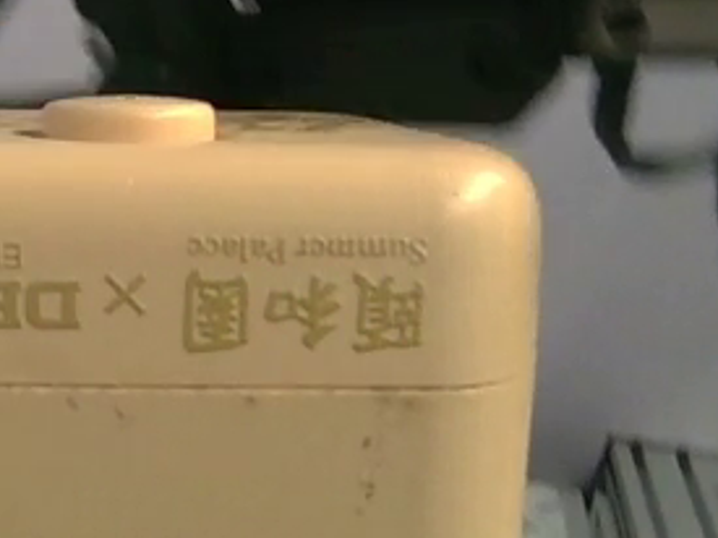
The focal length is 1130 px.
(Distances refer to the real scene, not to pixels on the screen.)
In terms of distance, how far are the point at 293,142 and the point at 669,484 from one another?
0.763 m

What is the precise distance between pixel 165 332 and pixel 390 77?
0.113 meters

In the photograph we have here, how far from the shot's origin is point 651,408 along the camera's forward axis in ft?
2.715

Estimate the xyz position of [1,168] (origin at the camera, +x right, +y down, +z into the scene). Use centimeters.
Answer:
(-2.3, -0.6, 6.9)

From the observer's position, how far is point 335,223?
0.073 meters

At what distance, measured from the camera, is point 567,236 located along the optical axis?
0.773 metres

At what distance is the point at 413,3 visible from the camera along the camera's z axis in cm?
17.6

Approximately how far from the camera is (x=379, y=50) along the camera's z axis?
0.177m

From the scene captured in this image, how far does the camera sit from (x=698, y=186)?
759mm

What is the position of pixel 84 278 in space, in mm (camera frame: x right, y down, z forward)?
(-17, 1, 70)

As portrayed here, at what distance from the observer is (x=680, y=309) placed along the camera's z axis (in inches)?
31.31

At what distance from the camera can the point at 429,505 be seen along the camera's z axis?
0.256 ft

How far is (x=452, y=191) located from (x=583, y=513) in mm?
718

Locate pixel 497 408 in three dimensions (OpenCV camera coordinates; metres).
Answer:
(0.009, 0.009, 0.079)

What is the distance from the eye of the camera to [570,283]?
0.788 m

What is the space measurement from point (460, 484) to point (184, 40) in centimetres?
11.8

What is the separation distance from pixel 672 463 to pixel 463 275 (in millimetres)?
782
